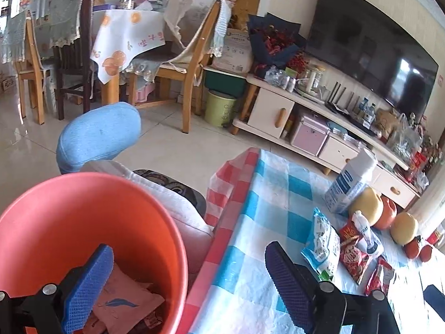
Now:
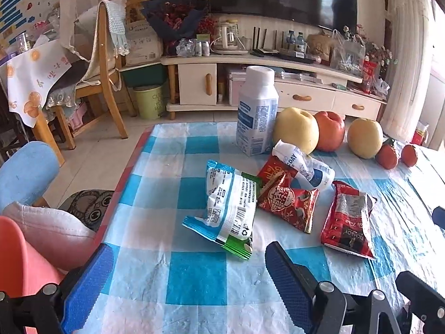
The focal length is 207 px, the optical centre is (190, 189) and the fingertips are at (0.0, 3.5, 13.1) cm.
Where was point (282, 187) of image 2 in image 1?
[356, 247]
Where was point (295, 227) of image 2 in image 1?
[352, 277]
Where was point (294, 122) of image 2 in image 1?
[371, 201]
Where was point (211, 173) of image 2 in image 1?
[318, 218]
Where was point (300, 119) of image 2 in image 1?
[376, 201]
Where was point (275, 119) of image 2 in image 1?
[360, 193]
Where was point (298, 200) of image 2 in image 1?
[361, 260]
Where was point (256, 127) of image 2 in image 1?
[348, 194]
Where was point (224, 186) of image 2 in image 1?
[327, 233]
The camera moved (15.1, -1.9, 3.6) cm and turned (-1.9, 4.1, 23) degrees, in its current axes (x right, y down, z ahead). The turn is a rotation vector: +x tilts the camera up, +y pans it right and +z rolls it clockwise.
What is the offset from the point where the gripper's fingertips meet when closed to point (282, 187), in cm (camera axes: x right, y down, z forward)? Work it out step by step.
In image 1: (356, 247)
Lens distortion: too large to triangulate
Estimated depth ≈ 22.3 cm
Right of the camera ≈ 10.6 cm
Down from the camera ≈ -0.2 cm
Offset = (right, down, depth) − fingertips = (10.6, -0.2, 22.3) − (0.0, 3.5, 13.1) = (10.6, -3.7, 9.2) cm
If I closed now, would that point be between the fingertips? no
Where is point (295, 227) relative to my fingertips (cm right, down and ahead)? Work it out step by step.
In image 1: (352, 277)
Lens distortion: too large to triangulate
Estimated depth ≈ 21.5 cm
Right of the camera ≈ 12.1 cm
Down from the camera ≈ 4.4 cm
Offset = (right, down, depth) − fingertips = (12.1, 4.4, 21.5) − (0.0, 3.5, 13.1) = (12.1, 0.9, 8.4) cm
If I closed now, would that point be between the fingertips? no
